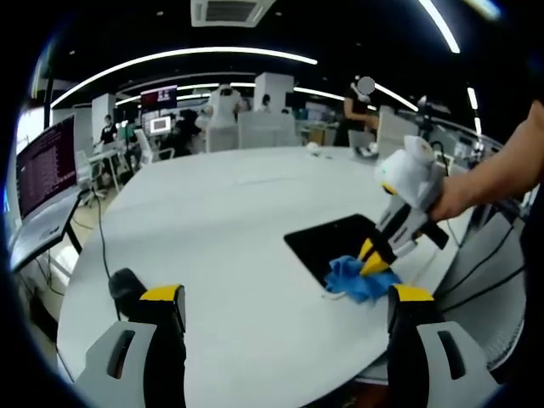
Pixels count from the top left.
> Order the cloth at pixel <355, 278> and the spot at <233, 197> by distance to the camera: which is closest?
The cloth at pixel <355, 278>
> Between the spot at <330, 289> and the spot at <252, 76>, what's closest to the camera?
The spot at <330, 289>
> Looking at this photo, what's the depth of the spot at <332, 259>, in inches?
About 12 inches
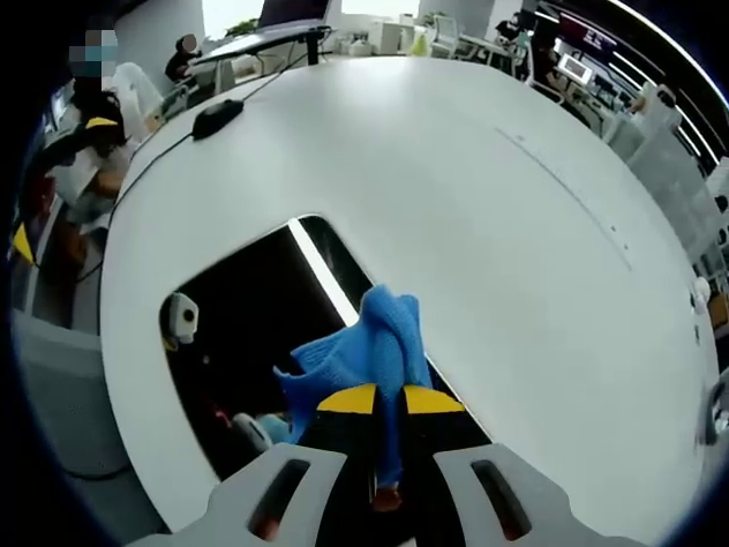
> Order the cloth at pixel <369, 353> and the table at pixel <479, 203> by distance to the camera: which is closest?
The cloth
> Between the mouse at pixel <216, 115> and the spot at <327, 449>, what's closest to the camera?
The spot at <327, 449>
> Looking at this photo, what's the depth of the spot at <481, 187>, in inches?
About 8 inches
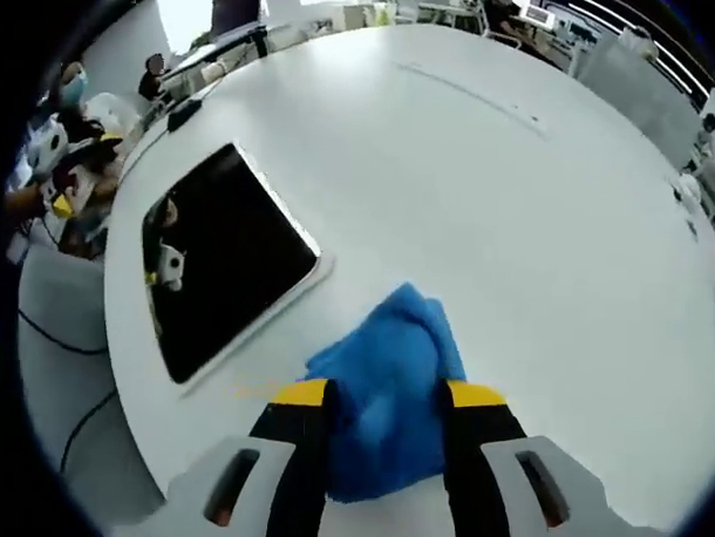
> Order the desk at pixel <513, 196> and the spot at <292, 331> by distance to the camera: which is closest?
The spot at <292, 331>
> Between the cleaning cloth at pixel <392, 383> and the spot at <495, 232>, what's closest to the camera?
The cleaning cloth at pixel <392, 383>
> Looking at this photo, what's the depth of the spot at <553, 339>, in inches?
About 5 inches
